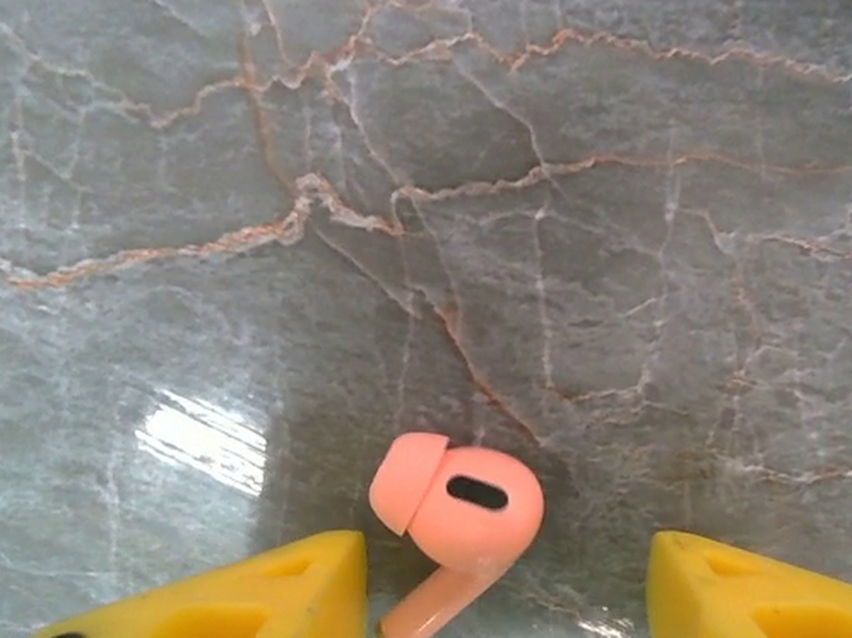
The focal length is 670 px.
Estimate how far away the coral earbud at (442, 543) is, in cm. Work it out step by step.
Real size ≈ 2.1 cm
Opposite edges: (375, 477), (487, 588)
Apparent size = √((487 - 375)² + (588 - 477)²) = 158 px
Distance from the camera = focal length · real size / apparent size = 670 · 2.1 / 158 = 8.9 cm
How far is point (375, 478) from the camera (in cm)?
8.4
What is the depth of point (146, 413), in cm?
9.0
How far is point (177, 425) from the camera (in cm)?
9.1
